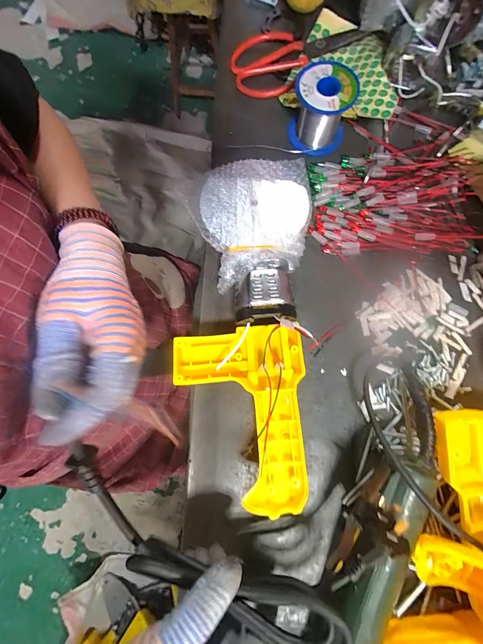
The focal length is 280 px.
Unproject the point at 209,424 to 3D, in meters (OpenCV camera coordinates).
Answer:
(-0.029, 0.097, 0.286)

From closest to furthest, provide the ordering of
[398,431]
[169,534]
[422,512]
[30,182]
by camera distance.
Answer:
[30,182], [422,512], [398,431], [169,534]

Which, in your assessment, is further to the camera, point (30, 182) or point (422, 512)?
point (422, 512)

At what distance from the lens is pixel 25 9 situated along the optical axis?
153.6 centimetres

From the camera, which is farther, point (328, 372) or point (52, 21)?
point (52, 21)

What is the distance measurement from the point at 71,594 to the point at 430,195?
1278 millimetres

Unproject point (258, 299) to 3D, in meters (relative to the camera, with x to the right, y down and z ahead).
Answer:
(0.016, -0.021, 0.249)

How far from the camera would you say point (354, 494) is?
271 mm

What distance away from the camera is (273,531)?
0.905 ft

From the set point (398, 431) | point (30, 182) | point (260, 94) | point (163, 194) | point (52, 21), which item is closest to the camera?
point (30, 182)

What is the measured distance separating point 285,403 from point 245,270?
0.126m

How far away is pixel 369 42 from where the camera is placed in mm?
307

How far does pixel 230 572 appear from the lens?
22.1cm

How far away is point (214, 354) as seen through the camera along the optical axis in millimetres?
288

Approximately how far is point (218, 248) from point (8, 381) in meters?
0.196

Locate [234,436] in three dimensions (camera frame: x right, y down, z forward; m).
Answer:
(-0.005, 0.107, 0.285)

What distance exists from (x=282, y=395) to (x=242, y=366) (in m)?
0.046

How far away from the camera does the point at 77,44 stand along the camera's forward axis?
141.3 cm

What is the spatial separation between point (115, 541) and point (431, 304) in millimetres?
1179

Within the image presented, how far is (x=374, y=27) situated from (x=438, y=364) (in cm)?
41.4

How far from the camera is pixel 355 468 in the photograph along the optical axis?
278 mm

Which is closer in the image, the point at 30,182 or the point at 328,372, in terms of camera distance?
the point at 30,182

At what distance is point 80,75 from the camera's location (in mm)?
1382
